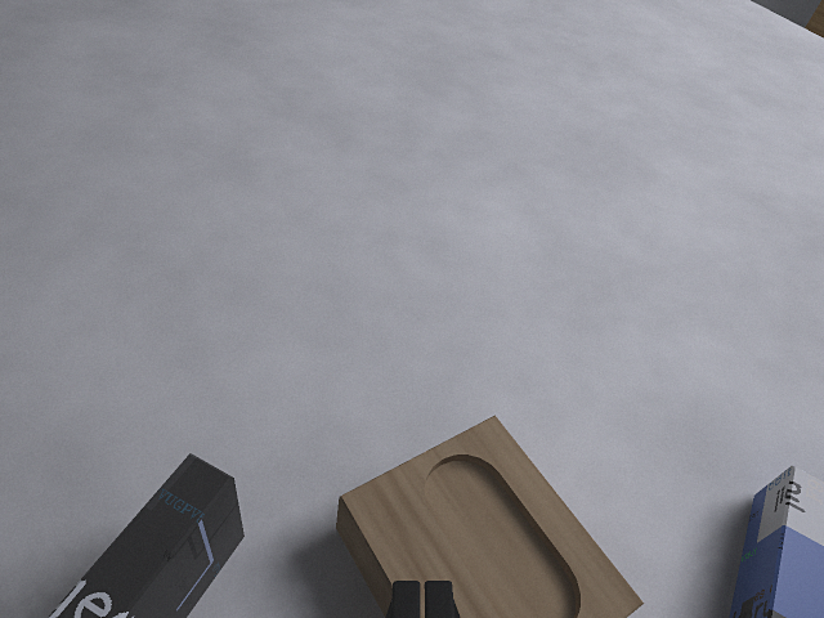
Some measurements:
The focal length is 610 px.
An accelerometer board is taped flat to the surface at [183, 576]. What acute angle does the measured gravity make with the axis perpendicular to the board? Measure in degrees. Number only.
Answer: 90
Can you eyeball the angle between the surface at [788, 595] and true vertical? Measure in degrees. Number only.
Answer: 90
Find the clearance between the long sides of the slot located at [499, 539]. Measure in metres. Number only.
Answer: 0.03
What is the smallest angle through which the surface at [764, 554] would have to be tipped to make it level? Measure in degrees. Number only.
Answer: 90
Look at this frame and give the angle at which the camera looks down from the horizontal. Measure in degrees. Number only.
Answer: 48
